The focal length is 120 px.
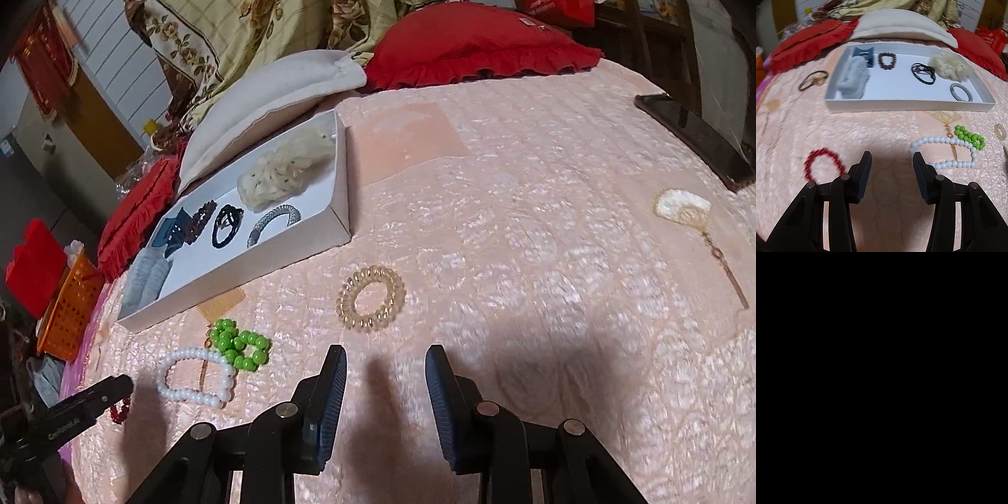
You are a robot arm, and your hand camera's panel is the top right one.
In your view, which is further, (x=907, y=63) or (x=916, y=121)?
(x=907, y=63)

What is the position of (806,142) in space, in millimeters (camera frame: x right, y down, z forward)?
(-119, 26, 159)

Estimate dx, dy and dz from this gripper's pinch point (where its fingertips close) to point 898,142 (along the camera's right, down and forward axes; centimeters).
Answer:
(1.3, -1.4, 3.2)

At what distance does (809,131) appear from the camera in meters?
0.17

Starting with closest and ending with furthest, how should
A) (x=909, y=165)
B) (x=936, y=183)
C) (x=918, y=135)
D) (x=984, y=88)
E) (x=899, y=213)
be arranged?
(x=936, y=183)
(x=899, y=213)
(x=909, y=165)
(x=918, y=135)
(x=984, y=88)

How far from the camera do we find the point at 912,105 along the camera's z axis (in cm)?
17.5

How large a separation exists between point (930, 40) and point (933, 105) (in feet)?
1.20

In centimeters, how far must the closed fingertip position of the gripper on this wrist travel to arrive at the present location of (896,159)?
2.3

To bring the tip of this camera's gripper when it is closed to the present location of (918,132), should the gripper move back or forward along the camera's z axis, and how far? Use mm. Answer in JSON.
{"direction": "forward", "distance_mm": 40}

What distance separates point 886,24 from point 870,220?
1.597 ft

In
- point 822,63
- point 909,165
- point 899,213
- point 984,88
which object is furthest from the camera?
point 822,63

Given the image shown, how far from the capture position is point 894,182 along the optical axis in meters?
0.14

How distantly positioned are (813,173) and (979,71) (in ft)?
1.77

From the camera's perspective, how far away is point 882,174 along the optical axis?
14.0cm

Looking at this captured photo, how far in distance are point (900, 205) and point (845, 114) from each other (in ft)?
0.50

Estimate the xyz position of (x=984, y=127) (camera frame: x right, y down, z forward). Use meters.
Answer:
(0.206, 0.003, 0.174)

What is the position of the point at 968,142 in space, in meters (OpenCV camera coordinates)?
(0.138, 0.027, 0.154)

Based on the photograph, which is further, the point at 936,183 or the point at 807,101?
the point at 807,101

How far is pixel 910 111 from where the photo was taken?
0.19 metres

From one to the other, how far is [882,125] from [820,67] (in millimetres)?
229

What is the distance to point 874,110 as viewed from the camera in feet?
0.60

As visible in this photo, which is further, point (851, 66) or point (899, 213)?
point (851, 66)

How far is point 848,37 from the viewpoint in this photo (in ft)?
0.97

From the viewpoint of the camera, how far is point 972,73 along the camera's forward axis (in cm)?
23.4

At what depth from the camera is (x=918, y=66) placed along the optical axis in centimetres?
24.0

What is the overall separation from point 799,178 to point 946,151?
21.9 cm

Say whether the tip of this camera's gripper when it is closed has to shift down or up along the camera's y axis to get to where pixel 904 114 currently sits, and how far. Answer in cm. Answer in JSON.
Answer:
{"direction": "up", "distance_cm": 5.4}
